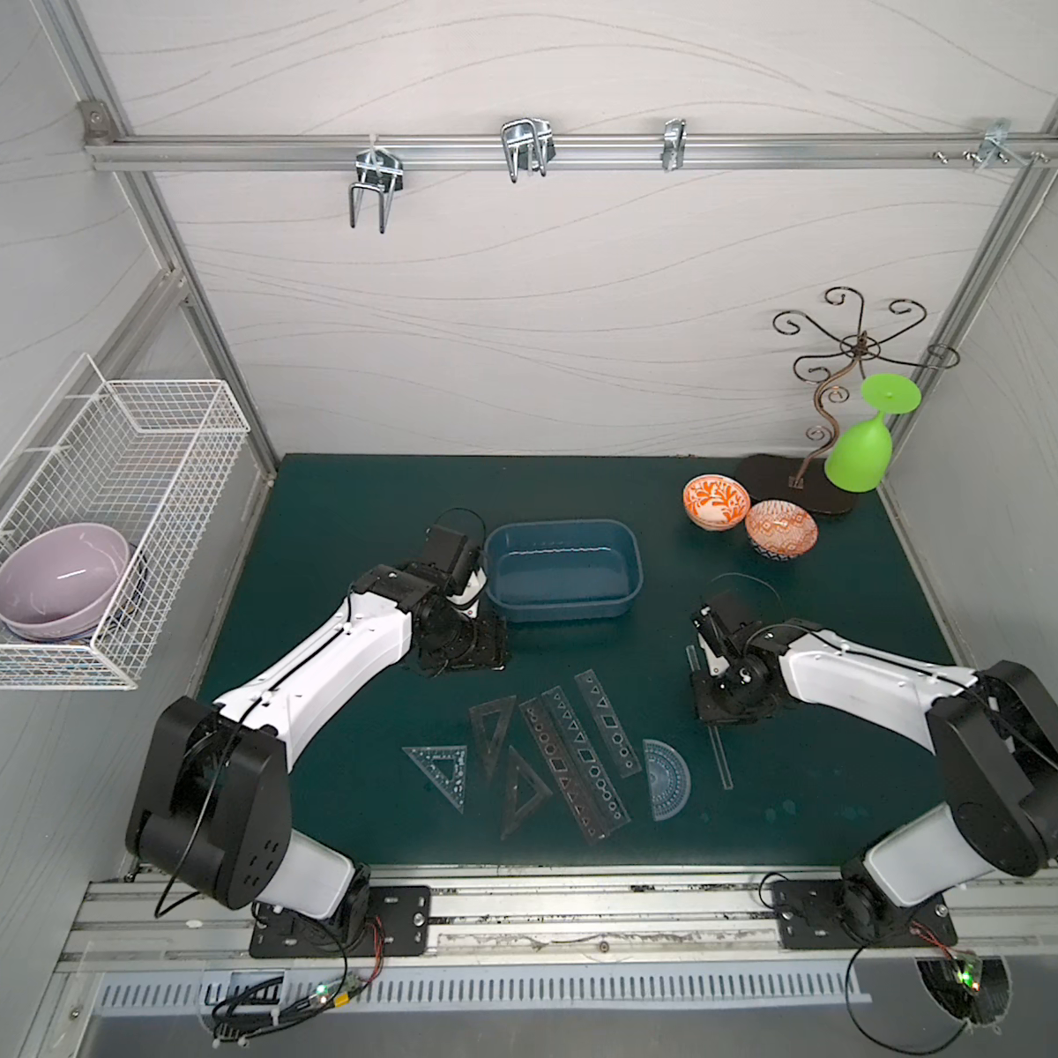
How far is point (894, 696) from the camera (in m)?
0.53
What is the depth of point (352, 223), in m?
0.75
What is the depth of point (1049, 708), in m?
0.48
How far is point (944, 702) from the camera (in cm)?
48.6
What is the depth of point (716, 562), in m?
1.12
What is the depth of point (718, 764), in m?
0.87
